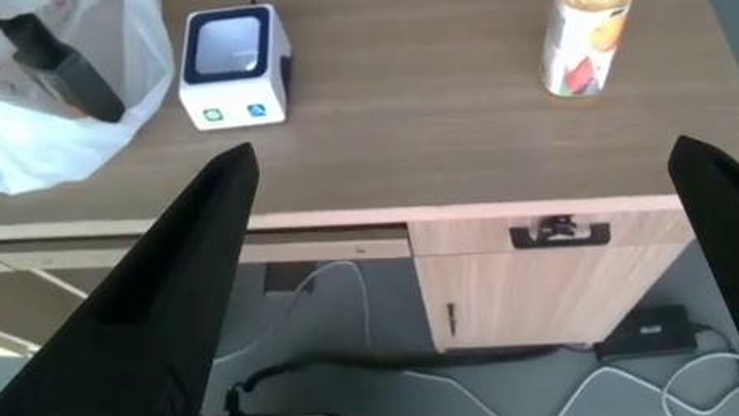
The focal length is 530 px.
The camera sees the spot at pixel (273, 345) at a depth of 46 inches.
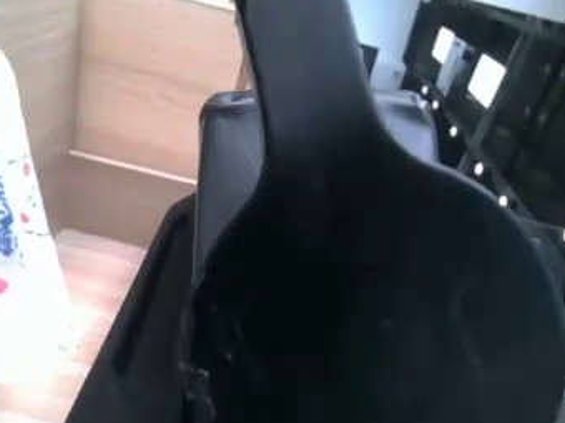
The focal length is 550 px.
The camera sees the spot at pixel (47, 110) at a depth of 30 inches.
